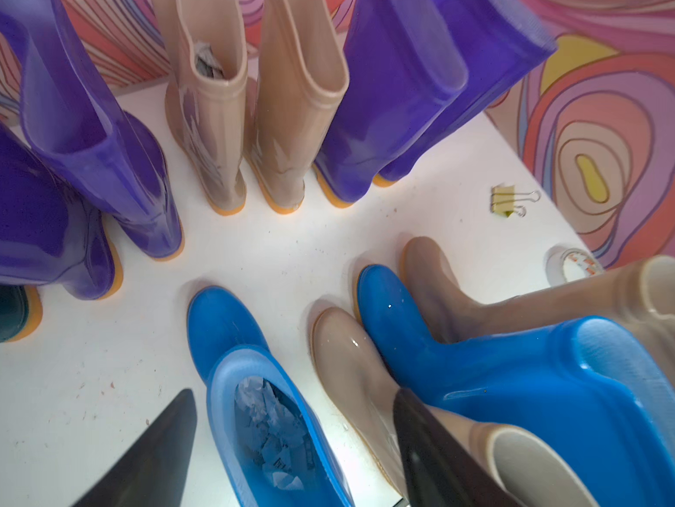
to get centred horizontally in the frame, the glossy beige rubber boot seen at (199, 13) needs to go right.
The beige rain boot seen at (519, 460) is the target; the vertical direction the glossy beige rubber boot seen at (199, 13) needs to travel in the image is down.
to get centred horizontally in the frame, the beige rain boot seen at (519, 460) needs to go left.
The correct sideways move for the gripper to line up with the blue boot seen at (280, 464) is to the left.
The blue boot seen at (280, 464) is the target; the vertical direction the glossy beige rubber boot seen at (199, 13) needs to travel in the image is down.
